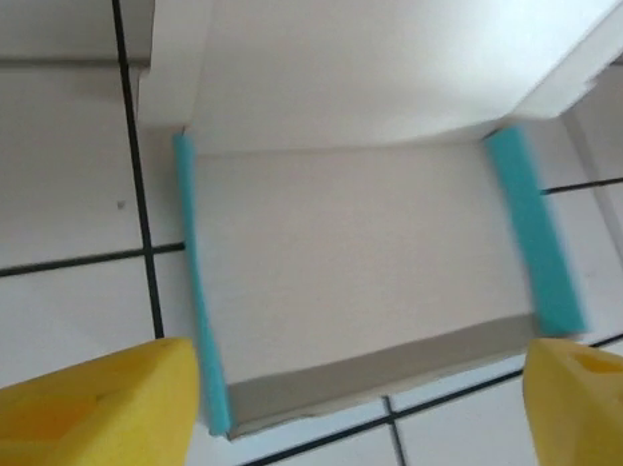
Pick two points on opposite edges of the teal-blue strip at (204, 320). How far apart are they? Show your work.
True size ≈ 13.0 cm
Opposite edges: (178, 134), (221, 434)
Apparent size = √((221 − 178)² + (434 − 134)²) = 303 px
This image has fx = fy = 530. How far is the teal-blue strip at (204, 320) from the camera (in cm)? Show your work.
Distance from the camera = focal length × true size ÷ apparent size = 530 × 13.0 ÷ 303 = 22.7 cm
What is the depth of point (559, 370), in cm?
7.8
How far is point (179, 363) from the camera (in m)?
0.085
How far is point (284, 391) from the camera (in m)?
0.243
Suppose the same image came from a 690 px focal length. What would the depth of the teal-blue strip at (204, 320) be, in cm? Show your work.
Distance from the camera = focal length × true size ÷ apparent size = 690 × 13.0 ÷ 303 = 29.6 cm
